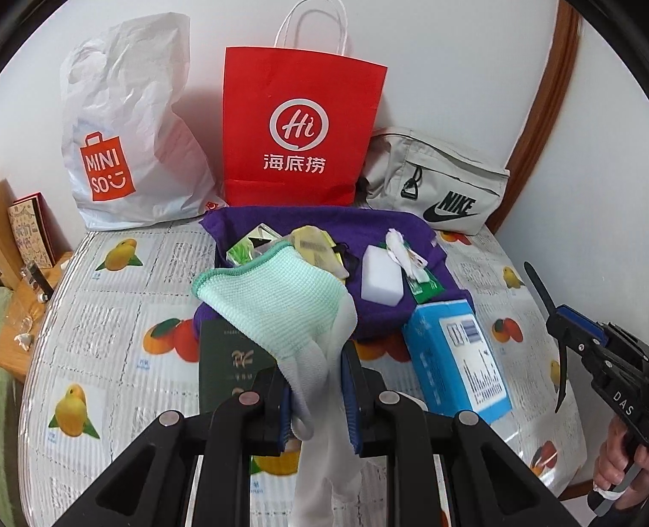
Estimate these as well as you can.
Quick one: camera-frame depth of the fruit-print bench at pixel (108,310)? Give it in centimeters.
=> The depth is 24.8 cm.
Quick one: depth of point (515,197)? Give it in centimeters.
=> The depth is 60.2 cm.
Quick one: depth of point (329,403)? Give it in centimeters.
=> The depth is 10.7 cm.
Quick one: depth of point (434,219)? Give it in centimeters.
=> The depth is 48.1 cm.
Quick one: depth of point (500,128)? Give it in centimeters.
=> The depth is 50.4 cm.
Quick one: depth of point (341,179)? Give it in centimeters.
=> The depth is 42.3 cm.
